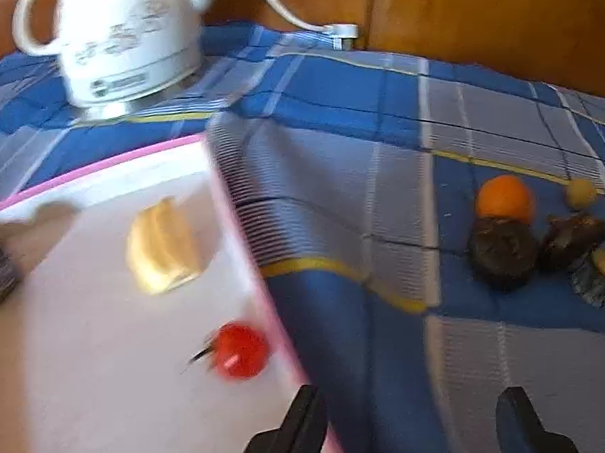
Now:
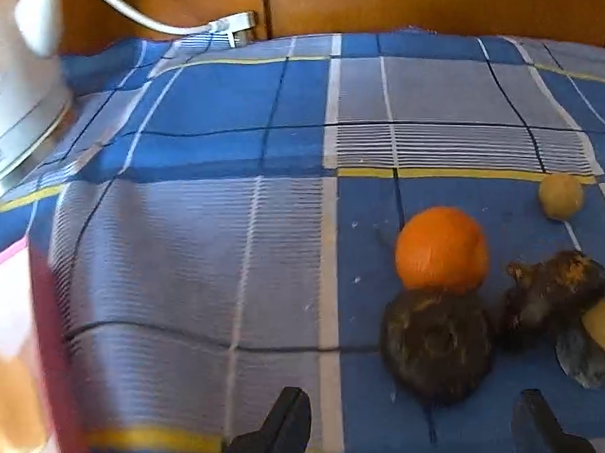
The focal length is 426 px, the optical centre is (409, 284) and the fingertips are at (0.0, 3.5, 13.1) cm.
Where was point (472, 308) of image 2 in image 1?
[527, 234]
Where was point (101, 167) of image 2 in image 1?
[245, 109]
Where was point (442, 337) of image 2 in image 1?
[509, 244]
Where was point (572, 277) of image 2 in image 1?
[587, 223]
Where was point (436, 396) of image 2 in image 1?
[501, 279]
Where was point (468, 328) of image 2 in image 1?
[524, 243]
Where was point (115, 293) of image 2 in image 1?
[284, 182]
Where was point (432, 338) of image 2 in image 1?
[503, 242]
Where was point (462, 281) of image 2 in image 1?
[521, 217]
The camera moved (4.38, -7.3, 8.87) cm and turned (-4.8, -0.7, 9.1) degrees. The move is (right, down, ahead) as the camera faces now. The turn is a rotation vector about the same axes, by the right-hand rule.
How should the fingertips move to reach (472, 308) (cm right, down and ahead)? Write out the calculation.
Same point in image 1: (527, 234)
Lens distortion: small
Without the rotation = (527, 234) rotated by (4.8, 0.7, -9.1) degrees = (522, 178)
Shift in y = 178 − 308 = -130 px
Pixels from centre = 178 − 284 = -106 px
Depth = (focal length × move down − pixels from centre × move ahead) ÷ shift = (426 × (-7.3) − (-106) × 8.87) ÷ (-130) = (-3109.8 − (-940.22)) ÷ (-130) = -2169.58 ÷ (-130) = 16.7 cm
Right of the camera = (x − centre x) × depth ÷ focal length = (472 − 409) × 16.7 ÷ 426 = 2.5 cm
Down from the camera = (y − centre y) × depth ÷ focal length = (308 − 284) × 16.7 ÷ 426 = 0.9 cm
From the fingertips = (right, down, depth) − fingertips = (2.5, 0.9, 16.7) − (0.0, 3.5, 13.1) = (2.5, -2.6, 3.6) cm
Is that point where the fingertips would close? no
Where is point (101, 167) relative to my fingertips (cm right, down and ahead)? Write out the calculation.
Same point in image 1: (245, 109)
Lens distortion: too large to triangulate
Estimated depth ≈ 21.4 cm
Right of the camera ≈ -19.9 cm
Down from the camera ≈ -7.5 cm
From the fingertips = (right, down, depth) − fingertips = (-19.9, -7.5, 21.4) − (0.0, 3.5, 13.1) = (-19.9, -11.0, 8.3) cm
Is that point where the fingertips would close? no
